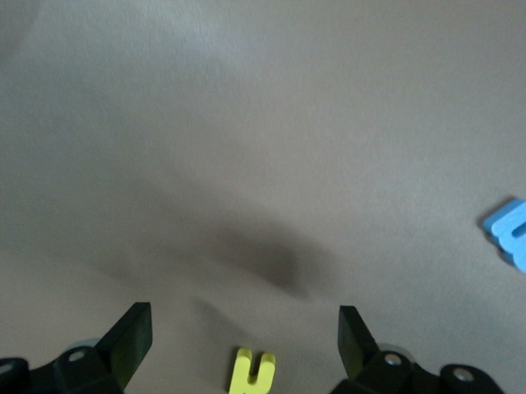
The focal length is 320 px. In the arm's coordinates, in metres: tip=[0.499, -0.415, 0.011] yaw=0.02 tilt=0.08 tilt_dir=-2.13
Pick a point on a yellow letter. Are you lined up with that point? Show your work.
Yellow letter: pixel (267, 369)
Spot straight below the gripper: (249, 303)
Gap right in the picture ≈ 0.010 m
Gap up in the picture ≈ -0.035 m
Picture right, in the arm's axes = (cos(yaw), sin(yaw)) = (cos(0.02), sin(0.02)) = (1.000, 0.020)
Picture up, in the arm's axes = (-sin(yaw), cos(yaw)) = (-0.020, 1.000)
Move = gap right × picture right + gap up × picture up = 0.010 × (1.000, 0.020) + (-0.035) × (-0.020, 1.000) = (0.011, -0.035) m
New position = tip + move = (0.499, -0.415) + (0.011, -0.035) = (0.510, -0.450) m
Distance to move = √(0.011² + (-0.035)²) = 0.037 m
Lined up (within 0.02 m)? 0.037 ≥ 0.02, so no
